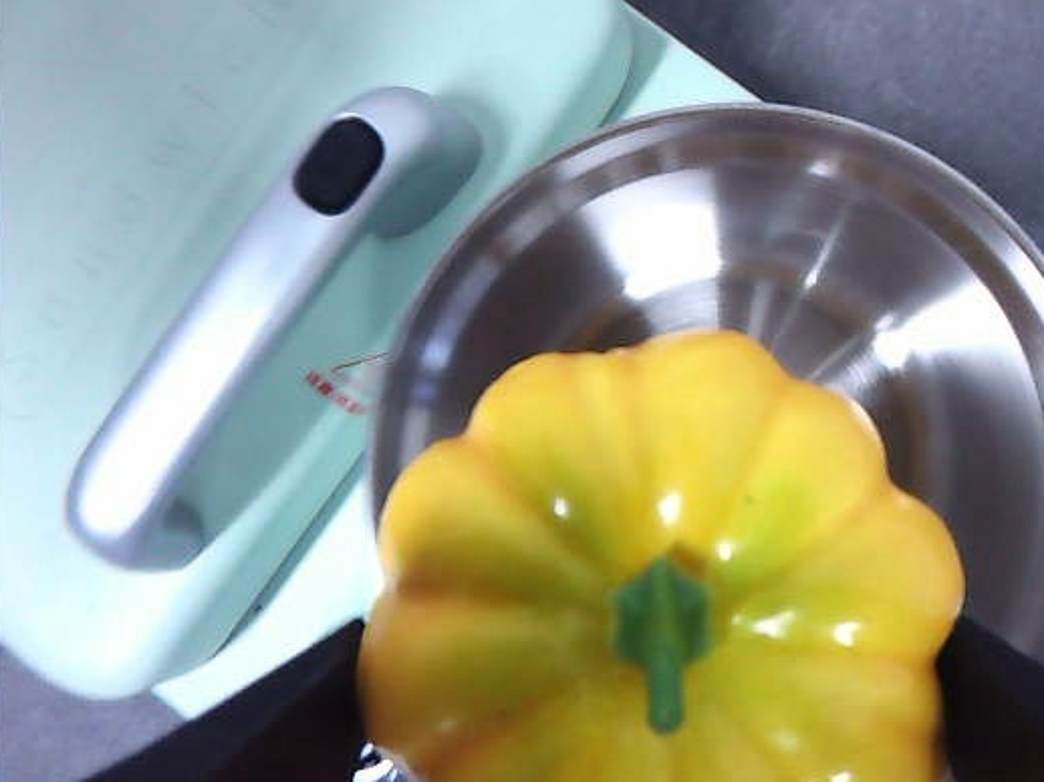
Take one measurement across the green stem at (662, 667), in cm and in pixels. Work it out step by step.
Physical size: about 2.0 cm
Endpoints: (662, 557), (662, 732)
Size in the image = 732 - 557 = 175 px
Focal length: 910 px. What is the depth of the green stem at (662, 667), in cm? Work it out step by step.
Distance = focal length * physical size / size in the image = 910 * 2.0 / 175 = 10.4 cm
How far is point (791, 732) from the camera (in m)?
0.102
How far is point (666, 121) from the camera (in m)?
0.183
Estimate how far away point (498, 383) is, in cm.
12.0
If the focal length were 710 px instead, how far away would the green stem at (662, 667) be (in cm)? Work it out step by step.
Distance = focal length * physical size / size in the image = 710 * 2.0 / 175 = 8.1 cm
